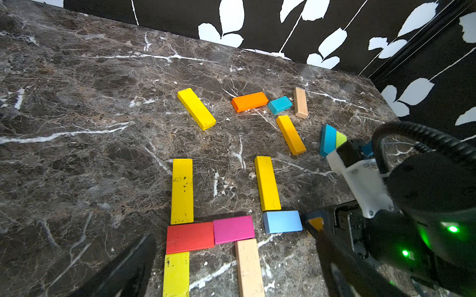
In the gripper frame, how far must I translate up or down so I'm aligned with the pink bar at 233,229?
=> Down by 12.2 cm
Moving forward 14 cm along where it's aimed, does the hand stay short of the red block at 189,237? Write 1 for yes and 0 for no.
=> 0
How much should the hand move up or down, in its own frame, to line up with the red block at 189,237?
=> Down by 11.2 cm
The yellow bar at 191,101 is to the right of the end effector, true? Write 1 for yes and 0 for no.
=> 0
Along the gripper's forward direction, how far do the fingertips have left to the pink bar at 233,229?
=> Approx. 9.9 cm
